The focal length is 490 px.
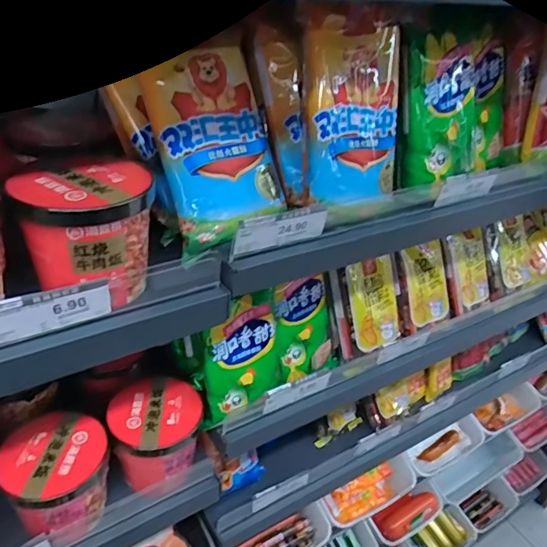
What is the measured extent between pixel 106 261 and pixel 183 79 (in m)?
0.18

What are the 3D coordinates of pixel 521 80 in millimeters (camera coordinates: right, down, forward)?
(357, -278, 709)

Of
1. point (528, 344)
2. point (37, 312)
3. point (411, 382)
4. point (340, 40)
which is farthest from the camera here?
point (528, 344)

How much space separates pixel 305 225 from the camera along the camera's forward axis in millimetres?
479

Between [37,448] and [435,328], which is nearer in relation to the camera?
[37,448]

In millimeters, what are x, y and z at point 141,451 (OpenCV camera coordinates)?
(-147, 198, 548)

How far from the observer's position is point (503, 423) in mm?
1209

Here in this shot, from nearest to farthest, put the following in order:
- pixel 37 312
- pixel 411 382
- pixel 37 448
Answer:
pixel 37 312
pixel 37 448
pixel 411 382

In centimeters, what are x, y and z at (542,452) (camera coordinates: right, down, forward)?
(96.3, 64.0, 176.3)

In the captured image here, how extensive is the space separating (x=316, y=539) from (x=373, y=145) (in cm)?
73.7

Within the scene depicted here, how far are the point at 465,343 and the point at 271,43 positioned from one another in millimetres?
749

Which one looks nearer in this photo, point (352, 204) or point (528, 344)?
point (352, 204)

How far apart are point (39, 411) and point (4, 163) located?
32.5 cm

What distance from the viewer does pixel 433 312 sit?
2.544ft

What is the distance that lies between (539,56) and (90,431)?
76.4 centimetres

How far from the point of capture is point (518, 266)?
3.018ft

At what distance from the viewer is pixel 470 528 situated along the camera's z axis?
60.50 inches

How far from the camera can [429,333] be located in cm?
75.7

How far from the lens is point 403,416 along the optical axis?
92.8cm

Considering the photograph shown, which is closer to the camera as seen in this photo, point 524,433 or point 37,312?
point 37,312

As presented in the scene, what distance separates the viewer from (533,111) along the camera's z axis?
709mm

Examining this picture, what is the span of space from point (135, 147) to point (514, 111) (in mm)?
561

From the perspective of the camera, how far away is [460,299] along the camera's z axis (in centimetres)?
82.5
